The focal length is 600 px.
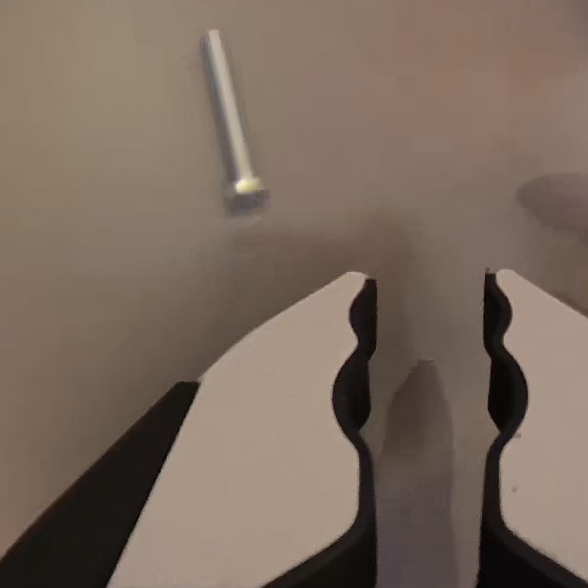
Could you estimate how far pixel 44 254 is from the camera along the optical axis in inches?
6.22

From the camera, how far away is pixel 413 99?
187 mm

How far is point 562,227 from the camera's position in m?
0.195

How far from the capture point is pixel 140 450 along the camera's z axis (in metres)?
0.088

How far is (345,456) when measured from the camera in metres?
0.080

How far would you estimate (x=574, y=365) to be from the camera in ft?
0.291

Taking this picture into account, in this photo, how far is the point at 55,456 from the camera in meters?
0.153
